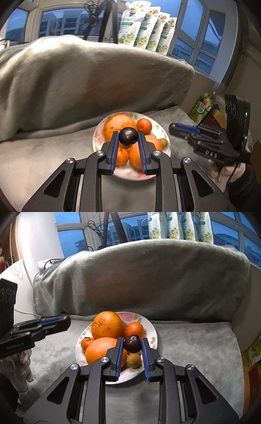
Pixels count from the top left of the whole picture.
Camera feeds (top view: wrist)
Would you say the dark plum at [128, 136] sits under 5 cm away from the camera? Reply YES or NO.
NO
Along the viewing direction, how far away is the plate at [98, 135]? Tell me briefly.
I'd say 20.2 cm.
Please tell me whether the point at [205, 127] or the point at [181, 34] is farther from the camera. Tell me briefly.
I think the point at [181, 34].
